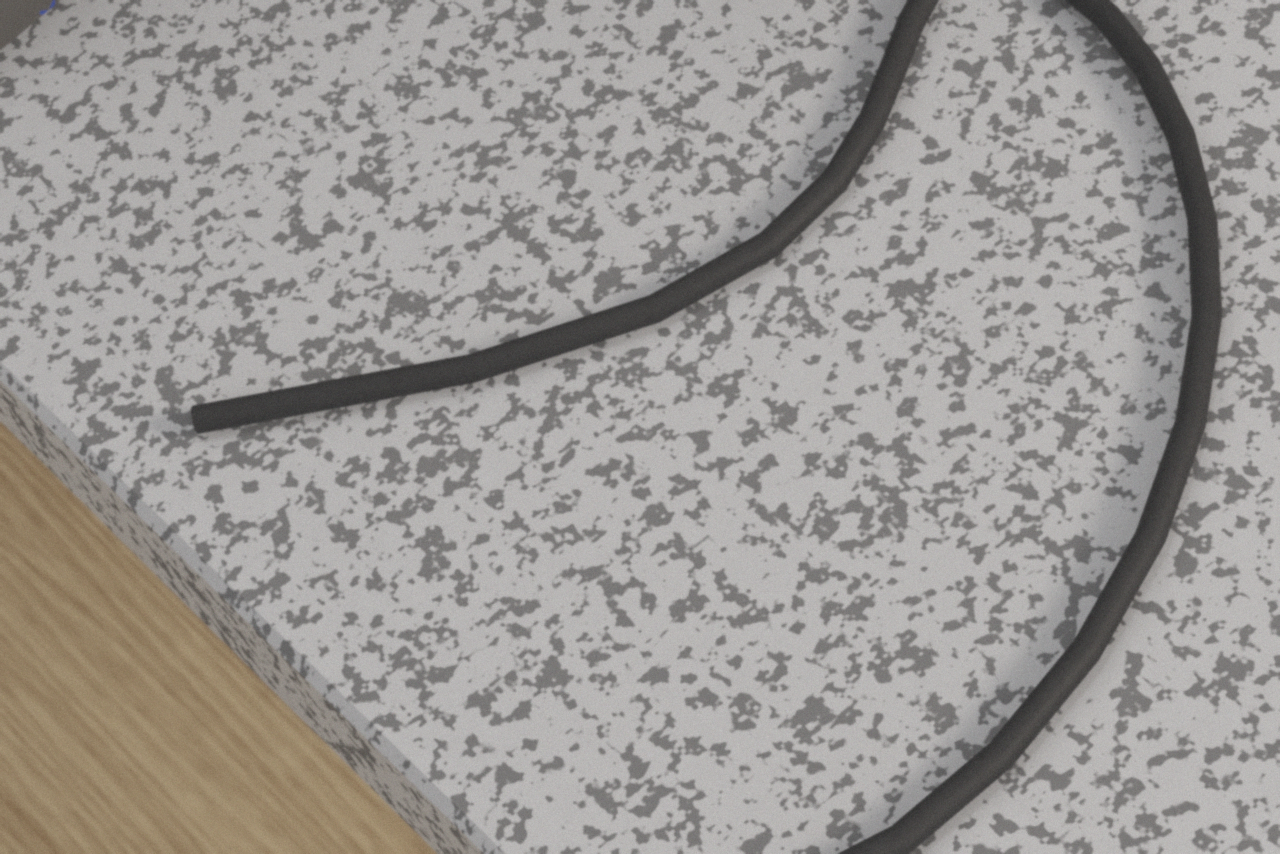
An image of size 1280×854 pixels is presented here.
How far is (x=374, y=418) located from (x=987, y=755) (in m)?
0.135

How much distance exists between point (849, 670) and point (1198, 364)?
0.078m

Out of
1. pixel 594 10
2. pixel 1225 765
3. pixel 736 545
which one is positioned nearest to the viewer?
pixel 1225 765

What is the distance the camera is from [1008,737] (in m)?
0.633

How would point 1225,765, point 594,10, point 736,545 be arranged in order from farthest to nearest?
point 594,10
point 736,545
point 1225,765

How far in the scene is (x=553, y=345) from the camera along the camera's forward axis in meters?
0.703

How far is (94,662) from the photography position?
1.686 metres

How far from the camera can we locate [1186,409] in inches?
26.18

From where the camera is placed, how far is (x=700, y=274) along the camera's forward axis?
0.704 meters

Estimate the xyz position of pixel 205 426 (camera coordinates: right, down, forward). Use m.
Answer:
(-0.075, 0.000, 0.709)

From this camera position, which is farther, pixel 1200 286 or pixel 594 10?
pixel 594 10

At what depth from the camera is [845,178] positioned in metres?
0.713

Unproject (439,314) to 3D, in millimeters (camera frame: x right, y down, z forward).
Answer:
(-35, -20, 718)

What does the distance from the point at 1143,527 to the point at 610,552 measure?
0.292 feet

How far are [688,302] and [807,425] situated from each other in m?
0.034

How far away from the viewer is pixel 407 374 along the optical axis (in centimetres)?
70.4

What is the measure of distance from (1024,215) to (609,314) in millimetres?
73

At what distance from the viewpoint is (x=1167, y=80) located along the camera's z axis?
71.0 cm

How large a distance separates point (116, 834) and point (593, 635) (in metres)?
0.991

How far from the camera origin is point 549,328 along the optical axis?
0.704 m

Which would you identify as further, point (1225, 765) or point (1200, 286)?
point (1200, 286)

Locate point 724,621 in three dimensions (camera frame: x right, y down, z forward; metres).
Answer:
(0.014, 0.032, 0.665)
